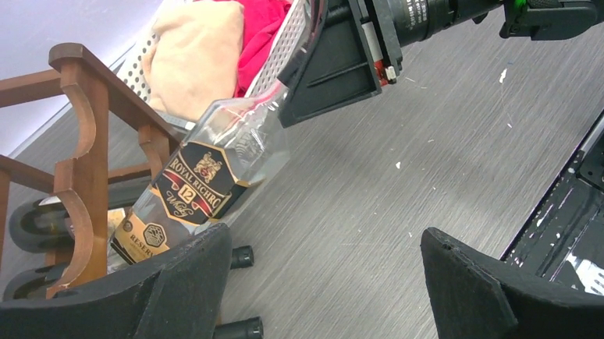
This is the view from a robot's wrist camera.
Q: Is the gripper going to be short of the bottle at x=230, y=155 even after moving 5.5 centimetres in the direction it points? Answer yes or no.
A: Yes.
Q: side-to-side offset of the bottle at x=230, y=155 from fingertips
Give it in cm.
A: 7.0 centimetres to the left.
